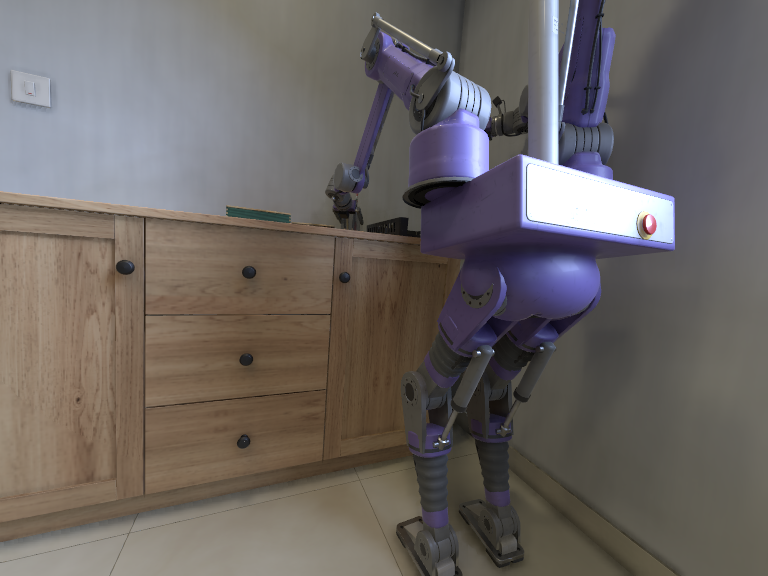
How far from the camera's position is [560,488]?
35.57 inches

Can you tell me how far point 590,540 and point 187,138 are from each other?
177.3 centimetres

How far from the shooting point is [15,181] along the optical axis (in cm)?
91.5

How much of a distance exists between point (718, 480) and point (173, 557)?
46.77 inches

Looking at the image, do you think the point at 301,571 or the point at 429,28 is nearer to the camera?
the point at 301,571

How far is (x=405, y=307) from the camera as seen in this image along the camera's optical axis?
1017 millimetres

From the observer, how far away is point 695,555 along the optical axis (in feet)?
2.080

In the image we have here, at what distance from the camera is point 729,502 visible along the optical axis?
59.2 centimetres

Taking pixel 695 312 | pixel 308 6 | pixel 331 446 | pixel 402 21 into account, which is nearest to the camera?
pixel 695 312

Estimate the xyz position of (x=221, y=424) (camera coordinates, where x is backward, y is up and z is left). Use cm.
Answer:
(-82.6, -37.6, 44.7)

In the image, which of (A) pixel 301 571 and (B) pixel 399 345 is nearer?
(A) pixel 301 571

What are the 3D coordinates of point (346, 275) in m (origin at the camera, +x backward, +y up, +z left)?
(-0.884, 0.037, 0.110)

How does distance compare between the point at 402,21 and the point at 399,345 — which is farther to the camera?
the point at 402,21

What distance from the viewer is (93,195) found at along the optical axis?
988 millimetres

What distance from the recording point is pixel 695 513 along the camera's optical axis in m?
0.636

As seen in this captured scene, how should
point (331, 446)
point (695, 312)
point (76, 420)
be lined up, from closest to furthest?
point (695, 312)
point (76, 420)
point (331, 446)

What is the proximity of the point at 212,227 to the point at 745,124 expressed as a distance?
46.15 inches

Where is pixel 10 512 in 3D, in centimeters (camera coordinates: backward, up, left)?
(-67.5, -50.5, 84.1)

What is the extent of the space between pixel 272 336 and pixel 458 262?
0.663 m

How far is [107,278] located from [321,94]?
3.313 ft

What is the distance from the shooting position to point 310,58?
3.924 ft

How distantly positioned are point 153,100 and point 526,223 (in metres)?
1.282

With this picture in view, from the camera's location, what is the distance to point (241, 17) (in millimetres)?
1093
